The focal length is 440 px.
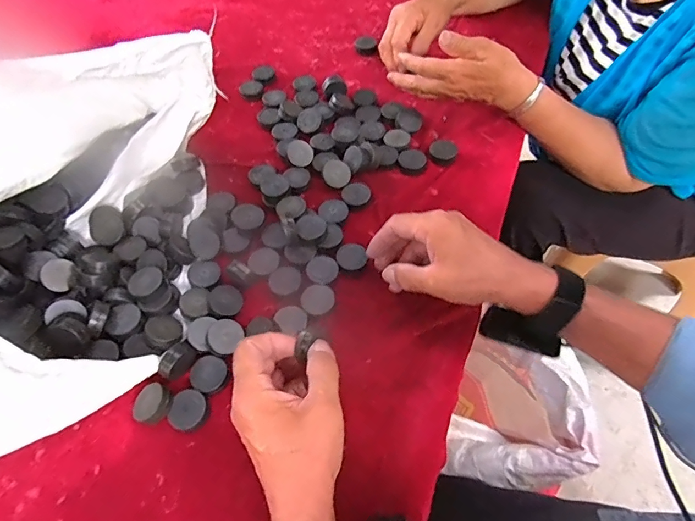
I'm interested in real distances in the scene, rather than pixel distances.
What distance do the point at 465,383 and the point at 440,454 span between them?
2.041 feet

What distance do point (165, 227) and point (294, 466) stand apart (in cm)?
29.7

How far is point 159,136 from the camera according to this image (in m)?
0.488

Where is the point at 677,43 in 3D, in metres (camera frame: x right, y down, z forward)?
(0.365, -0.240, 0.485)

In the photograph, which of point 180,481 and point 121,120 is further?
point 121,120

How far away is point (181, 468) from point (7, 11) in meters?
0.952

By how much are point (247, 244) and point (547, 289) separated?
292 millimetres

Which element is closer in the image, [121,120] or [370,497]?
[370,497]

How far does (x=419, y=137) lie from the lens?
55.8 centimetres

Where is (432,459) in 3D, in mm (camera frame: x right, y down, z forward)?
(70, 163, 358)

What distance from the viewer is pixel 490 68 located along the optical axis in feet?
1.662

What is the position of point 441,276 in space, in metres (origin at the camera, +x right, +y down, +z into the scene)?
(0.078, 0.014, 0.365)

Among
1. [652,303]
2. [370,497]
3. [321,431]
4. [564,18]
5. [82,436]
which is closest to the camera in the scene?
[321,431]

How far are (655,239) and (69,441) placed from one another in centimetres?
76.8

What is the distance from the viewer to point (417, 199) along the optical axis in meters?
0.509

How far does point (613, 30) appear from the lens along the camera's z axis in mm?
589

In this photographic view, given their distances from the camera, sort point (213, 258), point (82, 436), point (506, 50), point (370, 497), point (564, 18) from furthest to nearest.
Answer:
point (564, 18) > point (506, 50) > point (213, 258) > point (82, 436) > point (370, 497)

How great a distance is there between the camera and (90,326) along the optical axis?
0.387 meters

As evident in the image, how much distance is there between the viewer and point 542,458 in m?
0.563

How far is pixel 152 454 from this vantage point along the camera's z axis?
358 millimetres

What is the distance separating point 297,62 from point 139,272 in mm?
437

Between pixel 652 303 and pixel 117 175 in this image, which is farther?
pixel 652 303

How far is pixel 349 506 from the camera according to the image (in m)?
0.318
